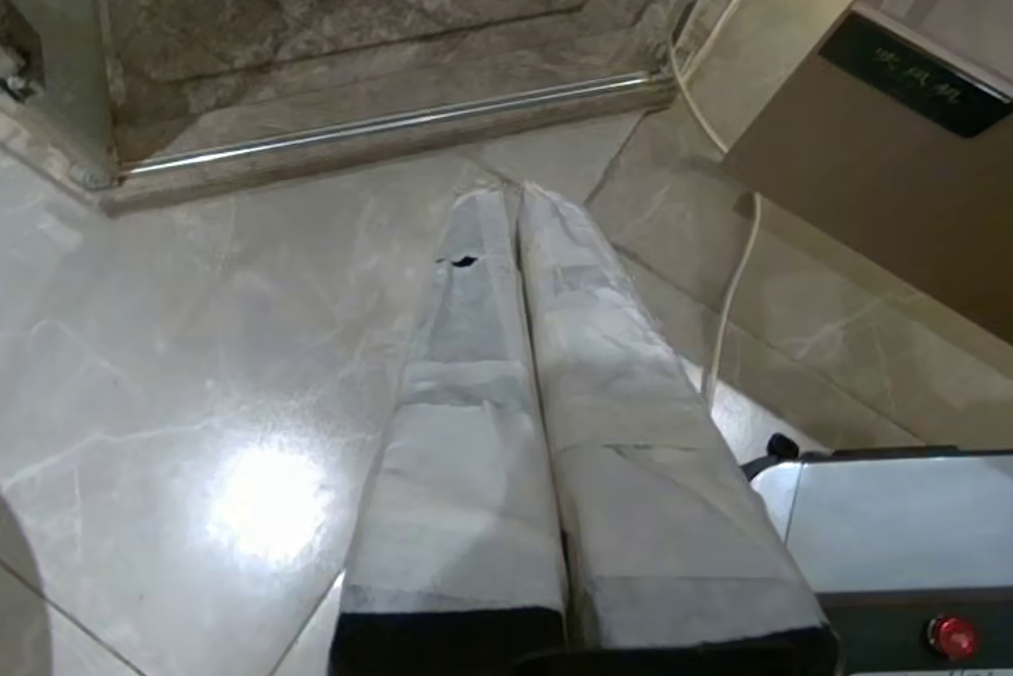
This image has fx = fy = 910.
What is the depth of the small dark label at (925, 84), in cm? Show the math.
Actual size ≈ 9.9 cm
Opposite edges: (834, 32), (993, 123)
Apparent size = √((993 - 834)² + (123 - 32)²) = 183 px
Distance from the camera = focal length × actual size / apparent size = 910 × 9.9 / 183 = 49.2 cm
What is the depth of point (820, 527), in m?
0.636
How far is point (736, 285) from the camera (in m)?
0.934
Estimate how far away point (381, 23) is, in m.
0.982
